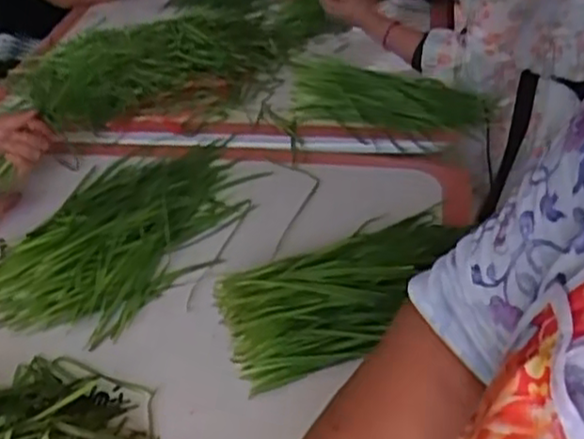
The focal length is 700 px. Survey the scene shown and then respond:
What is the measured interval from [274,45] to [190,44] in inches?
5.67

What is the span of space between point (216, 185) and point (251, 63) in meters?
0.296

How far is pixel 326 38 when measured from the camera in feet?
4.387

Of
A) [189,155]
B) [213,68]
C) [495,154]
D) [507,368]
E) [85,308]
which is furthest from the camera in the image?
[495,154]

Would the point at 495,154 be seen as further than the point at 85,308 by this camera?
Yes

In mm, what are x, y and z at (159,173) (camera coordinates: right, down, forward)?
(-183, -63, 966)

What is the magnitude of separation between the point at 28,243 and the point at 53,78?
519 mm

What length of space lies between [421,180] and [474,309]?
641mm

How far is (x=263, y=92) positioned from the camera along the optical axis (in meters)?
1.143

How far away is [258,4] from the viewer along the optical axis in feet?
4.513

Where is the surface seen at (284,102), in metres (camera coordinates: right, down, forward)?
(-0.012, -0.187, 1.119)

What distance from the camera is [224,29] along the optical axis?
122.7 cm

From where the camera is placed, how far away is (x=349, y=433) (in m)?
0.343

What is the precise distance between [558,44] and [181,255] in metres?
0.931

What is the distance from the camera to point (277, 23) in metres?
1.295

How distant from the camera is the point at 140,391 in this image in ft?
2.309

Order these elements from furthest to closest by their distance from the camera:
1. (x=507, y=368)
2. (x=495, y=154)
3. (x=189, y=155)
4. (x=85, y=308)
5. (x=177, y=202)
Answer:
1. (x=495, y=154)
2. (x=189, y=155)
3. (x=177, y=202)
4. (x=85, y=308)
5. (x=507, y=368)

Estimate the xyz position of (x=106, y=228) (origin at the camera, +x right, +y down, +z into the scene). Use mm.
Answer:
(-228, 11, 862)

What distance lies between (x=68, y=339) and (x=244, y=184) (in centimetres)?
32.5

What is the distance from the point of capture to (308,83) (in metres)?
1.119

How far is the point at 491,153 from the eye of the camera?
1.303 meters
